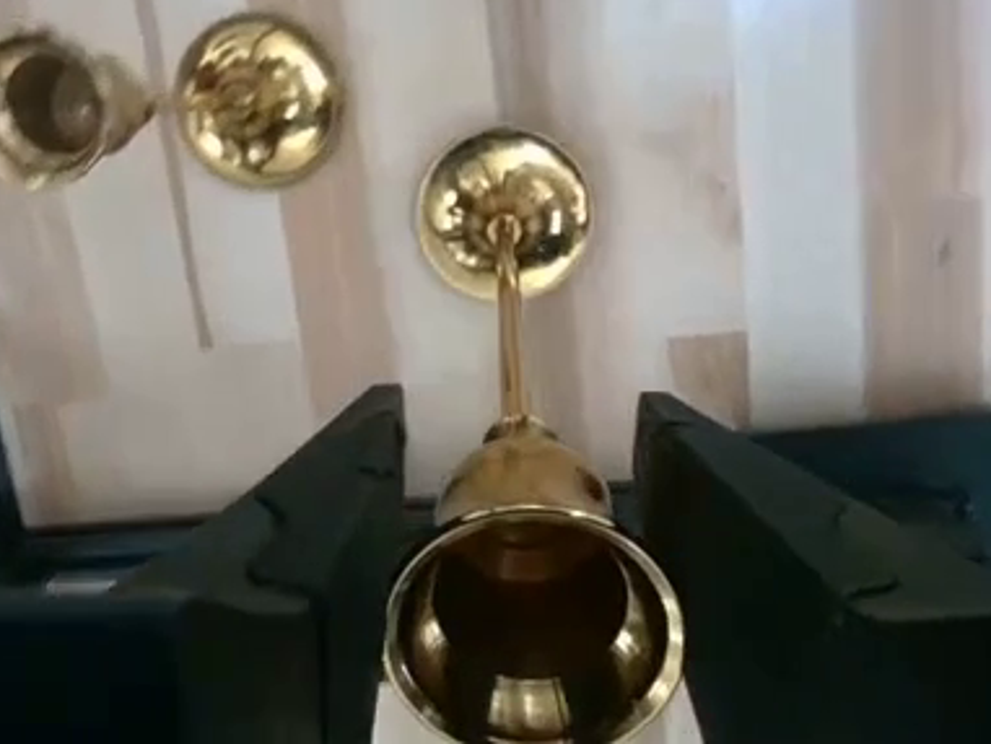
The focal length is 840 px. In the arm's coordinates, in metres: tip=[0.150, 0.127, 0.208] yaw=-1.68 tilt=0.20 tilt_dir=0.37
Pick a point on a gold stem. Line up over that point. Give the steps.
Gold stem: at (501, 229)
Spot straight below the gripper: (524, 422)
Error right in the picture ≈ -0.008 m
Error up in the picture ≈ -0.001 m
Picture right, in the arm's axes = (cos(yaw), sin(yaw)) = (cos(-1.68), sin(-1.68)) = (-0.109, -0.994)
Picture up, in the arm's axes = (-sin(yaw), cos(yaw)) = (0.994, -0.109)
Move = error right * picture right + error up * picture up = -0.008 * (-0.109, -0.994) + (-0.001) * (0.994, -0.109) = (0.000, 0.008) m
Target = tip + move = (0.150, 0.127) + (0.000, 0.008) = (0.150, 0.135) m
Length of the move = sqrt(0.000^2 + 0.008^2) = 0.008 m
Lined up before moving (within 0.02 m)? 0.008 < 0.02, so yes
